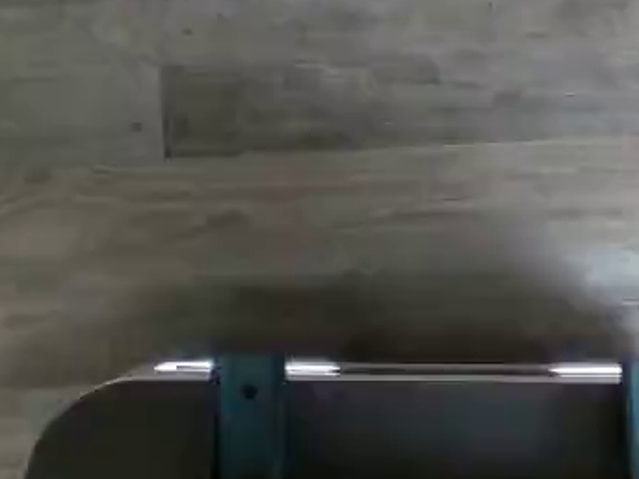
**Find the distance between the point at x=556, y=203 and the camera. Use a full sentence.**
By my estimate, the point at x=556, y=203 is 970 mm from the camera.

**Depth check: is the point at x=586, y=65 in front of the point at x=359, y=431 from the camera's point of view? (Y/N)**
N

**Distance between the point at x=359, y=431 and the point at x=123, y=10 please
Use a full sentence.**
The point at x=359, y=431 and the point at x=123, y=10 are 503 mm apart.

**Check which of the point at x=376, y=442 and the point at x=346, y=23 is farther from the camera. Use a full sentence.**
In this photo, of the point at x=376, y=442 and the point at x=346, y=23, the more distant one is the point at x=346, y=23.

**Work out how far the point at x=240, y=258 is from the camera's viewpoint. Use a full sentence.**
In camera coordinates, the point at x=240, y=258 has a depth of 992 mm.

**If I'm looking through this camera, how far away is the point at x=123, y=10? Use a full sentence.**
The point at x=123, y=10 has a depth from the camera of 998 mm.

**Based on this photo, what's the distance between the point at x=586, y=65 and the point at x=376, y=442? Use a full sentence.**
Measured point to point, the point at x=586, y=65 and the point at x=376, y=442 are 458 mm apart.

